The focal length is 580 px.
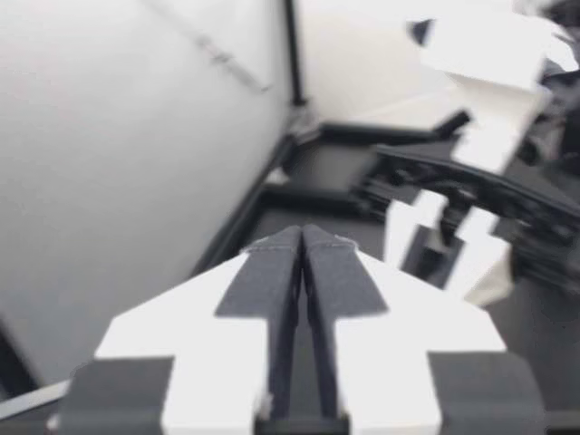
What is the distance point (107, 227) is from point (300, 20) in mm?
388

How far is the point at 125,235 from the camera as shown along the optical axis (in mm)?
521

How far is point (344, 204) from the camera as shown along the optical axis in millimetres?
671

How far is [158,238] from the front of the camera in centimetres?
56.6

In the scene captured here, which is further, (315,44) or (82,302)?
(315,44)

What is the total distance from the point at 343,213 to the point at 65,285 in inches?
12.79

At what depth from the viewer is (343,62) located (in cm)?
76.8

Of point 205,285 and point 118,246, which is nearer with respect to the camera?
point 205,285

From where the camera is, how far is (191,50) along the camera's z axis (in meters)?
0.558

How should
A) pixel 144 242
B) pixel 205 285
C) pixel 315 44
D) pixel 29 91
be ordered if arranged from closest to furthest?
1. pixel 205 285
2. pixel 29 91
3. pixel 144 242
4. pixel 315 44

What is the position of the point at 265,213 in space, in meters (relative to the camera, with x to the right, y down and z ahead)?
(-0.051, -0.001, 0.697)

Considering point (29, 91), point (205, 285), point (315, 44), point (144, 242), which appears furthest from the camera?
point (315, 44)

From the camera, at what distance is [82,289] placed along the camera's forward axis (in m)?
0.490

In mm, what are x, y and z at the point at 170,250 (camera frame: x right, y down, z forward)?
(-140, 37, 591)

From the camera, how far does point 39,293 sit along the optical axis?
0.444 m

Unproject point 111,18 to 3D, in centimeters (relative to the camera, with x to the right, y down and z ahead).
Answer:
(-15.6, -15.6, 45.8)

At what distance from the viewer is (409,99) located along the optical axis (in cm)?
79.5

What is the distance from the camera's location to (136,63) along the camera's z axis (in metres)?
0.493

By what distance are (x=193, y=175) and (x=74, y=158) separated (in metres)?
0.161

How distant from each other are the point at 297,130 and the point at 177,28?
0.248 metres

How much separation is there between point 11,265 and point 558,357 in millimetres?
475

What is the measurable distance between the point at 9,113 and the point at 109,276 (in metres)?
0.180
